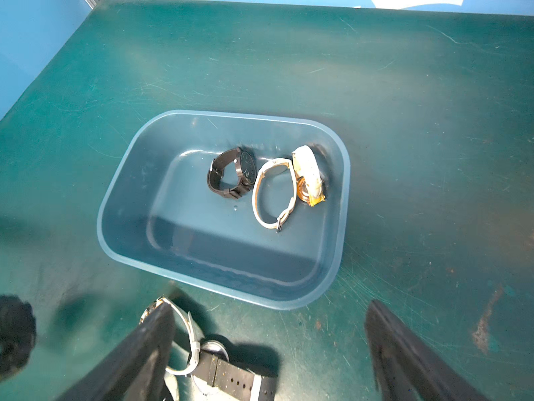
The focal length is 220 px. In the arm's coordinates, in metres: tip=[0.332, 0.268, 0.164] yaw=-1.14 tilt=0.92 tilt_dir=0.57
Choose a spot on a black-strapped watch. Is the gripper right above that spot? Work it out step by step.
Black-strapped watch: pixel (238, 156)
Spot straight below the gripper: (290, 315)
Gap right in the image ~ -0.049 m
Gap up in the image ~ 0.151 m
Image right, in the arm's axes = (cos(yaw), sin(yaw)) = (cos(-1.14), sin(-1.14)) = (0.418, -0.909)
Image up, in the arm's axes = (-sin(yaw), cos(yaw)) = (0.909, 0.418)
Move = gap right * image right + gap up * image up = -0.049 * (0.418, -0.909) + 0.151 * (0.909, 0.418) = (0.117, 0.108) m
New position = tip + move = (0.332, 0.268) + (0.117, 0.108) = (0.449, 0.376) m
Length of the move = sqrt(0.117**2 + 0.108**2) = 0.159 m
Lined up (within 0.02 m)? 0.159 >= 0.02, so no
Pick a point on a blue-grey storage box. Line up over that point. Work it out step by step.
Blue-grey storage box: pixel (174, 230)
Spot straight below the gripper: (290, 315)
Gap right in the image ~ -0.141 m
Gap up in the image ~ 0.086 m
Image right, in the arm's axes = (cos(yaw), sin(yaw)) = (cos(-1.14), sin(-1.14)) = (0.418, -0.909)
Image up, in the arm's axes = (-sin(yaw), cos(yaw)) = (0.909, 0.418)
Move = gap right * image right + gap up * image up = -0.141 * (0.418, -0.909) + 0.086 * (0.909, 0.418) = (0.019, 0.164) m
New position = tip + move = (0.332, 0.268) + (0.019, 0.164) = (0.351, 0.432) m
Length of the move = sqrt(0.019**2 + 0.164**2) = 0.165 m
Lined up before the move (within 0.02 m)? 0.165 >= 0.02, so no
